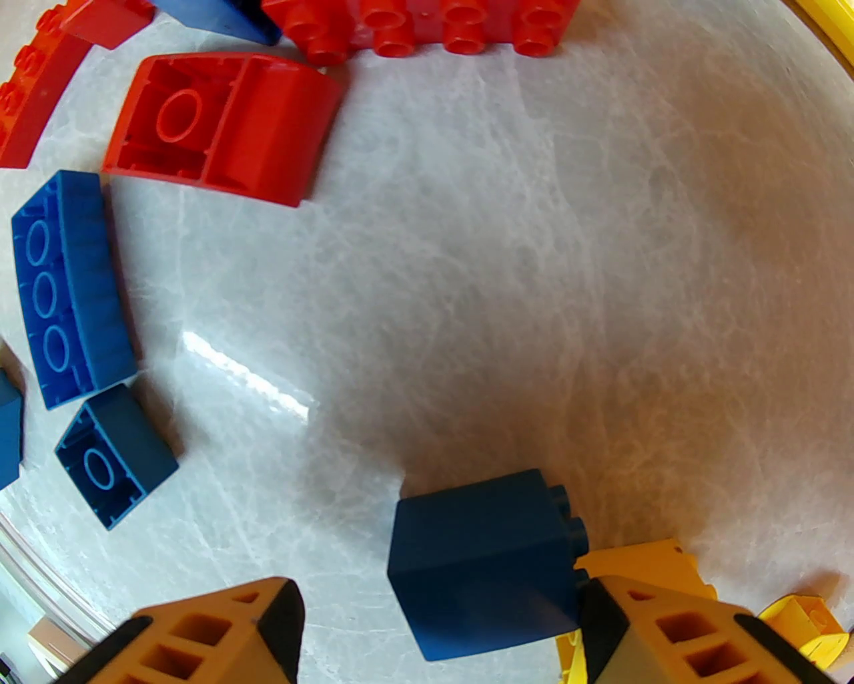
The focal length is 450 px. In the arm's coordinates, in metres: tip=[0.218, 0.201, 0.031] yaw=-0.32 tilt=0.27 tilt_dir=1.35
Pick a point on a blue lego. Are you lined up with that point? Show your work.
Blue lego: at (480, 561)
Spot straight below the gripper: (441, 591)
Offset right in the image ≈ 0.008 m
Offset up in the image ≈ 0.012 m
Image right, in the arm's axes = (cos(yaw), sin(yaw)) = (cos(-0.32), sin(-0.32)) = (0.949, -0.315)
Image up, in the arm's axes = (-sin(yaw), cos(yaw)) = (0.315, 0.949)
Move = offset right × image right + offset up × image up = 0.008 × (0.949, -0.315) + 0.012 × (0.315, 0.949) = (0.011, 0.009) m
Goal = tip + move = (0.218, 0.201) + (0.011, 0.009) = (0.229, 0.210) m
Length of the move = √(0.011² + 0.009²) = 0.014 m
Lined up (within 0.02 m)? 0.014 < 0.02, so yes
